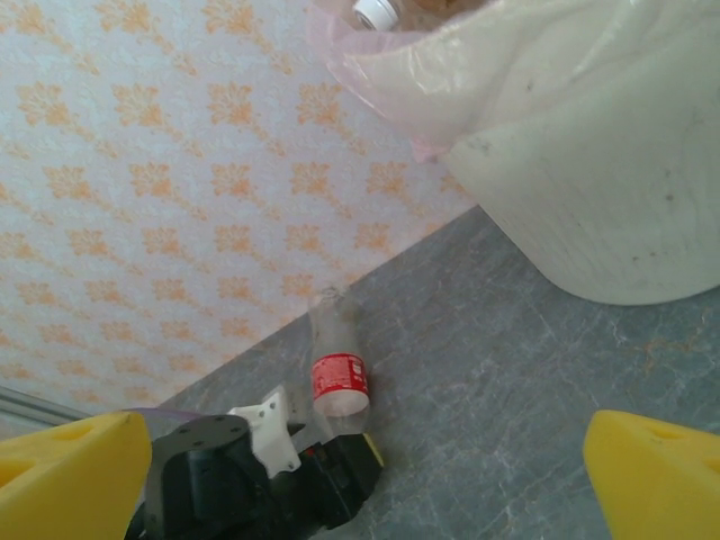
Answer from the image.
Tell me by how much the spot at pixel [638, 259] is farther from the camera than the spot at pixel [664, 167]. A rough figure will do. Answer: The spot at pixel [638, 259] sits 0.07 m further back.
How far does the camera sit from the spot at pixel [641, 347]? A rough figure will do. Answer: It's about 0.35 m away.
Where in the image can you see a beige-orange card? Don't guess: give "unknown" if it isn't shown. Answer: unknown
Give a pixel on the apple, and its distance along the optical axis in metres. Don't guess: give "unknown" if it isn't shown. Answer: unknown
